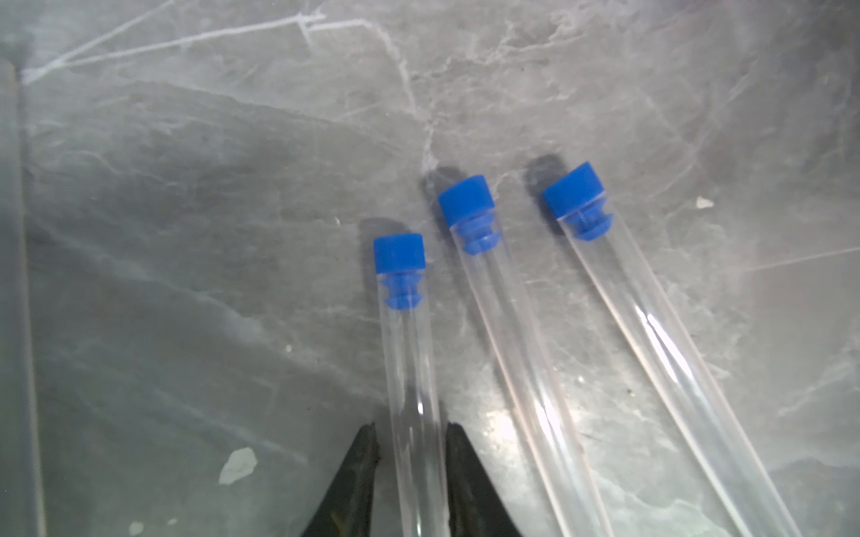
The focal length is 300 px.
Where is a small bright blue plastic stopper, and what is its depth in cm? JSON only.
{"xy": [398, 250], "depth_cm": 8.9}
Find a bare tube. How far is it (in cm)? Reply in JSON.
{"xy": [595, 230], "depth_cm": 9.1}
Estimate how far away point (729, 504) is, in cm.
9.9
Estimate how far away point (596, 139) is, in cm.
10.0
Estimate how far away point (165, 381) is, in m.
0.095
